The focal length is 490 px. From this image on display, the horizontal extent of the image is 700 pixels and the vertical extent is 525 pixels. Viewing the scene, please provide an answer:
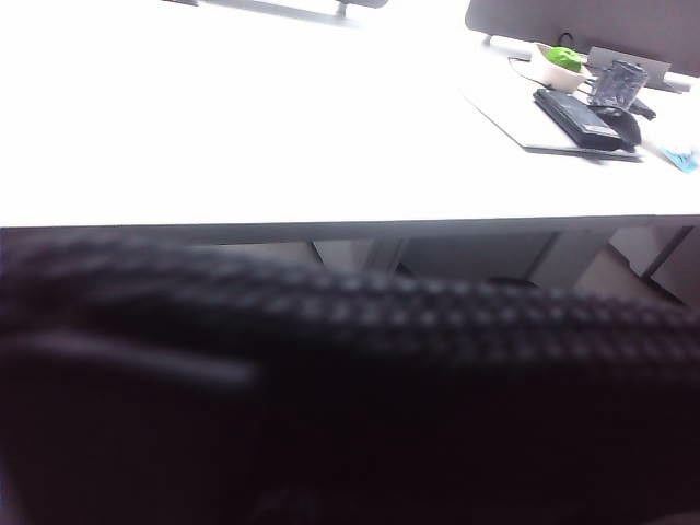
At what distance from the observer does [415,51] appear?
103.6 centimetres

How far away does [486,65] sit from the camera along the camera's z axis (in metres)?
1.117

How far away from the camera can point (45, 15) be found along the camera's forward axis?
0.647 meters

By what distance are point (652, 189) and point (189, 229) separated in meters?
0.736

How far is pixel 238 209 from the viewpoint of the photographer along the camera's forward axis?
44.3 centimetres

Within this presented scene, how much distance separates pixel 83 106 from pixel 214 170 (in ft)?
0.506

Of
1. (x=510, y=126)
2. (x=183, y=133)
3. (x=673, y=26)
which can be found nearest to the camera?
(x=183, y=133)

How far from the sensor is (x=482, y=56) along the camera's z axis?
3.833 ft

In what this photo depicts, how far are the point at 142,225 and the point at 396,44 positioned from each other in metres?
0.818

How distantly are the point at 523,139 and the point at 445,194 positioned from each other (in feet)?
0.978

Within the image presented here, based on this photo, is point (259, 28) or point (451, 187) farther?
point (259, 28)

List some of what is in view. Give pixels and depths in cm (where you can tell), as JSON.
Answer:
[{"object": "blurred mesh", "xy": [384, 317]}, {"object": "black keyboard", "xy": [581, 114], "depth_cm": 91.4}]

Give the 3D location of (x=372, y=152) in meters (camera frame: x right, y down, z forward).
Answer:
(0.016, -0.138, 0.614)

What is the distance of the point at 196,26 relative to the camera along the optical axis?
0.777 m

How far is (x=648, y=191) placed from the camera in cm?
79.4

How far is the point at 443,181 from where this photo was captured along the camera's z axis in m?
0.608

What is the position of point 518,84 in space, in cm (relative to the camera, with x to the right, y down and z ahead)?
(33.8, -37.9, 105.6)
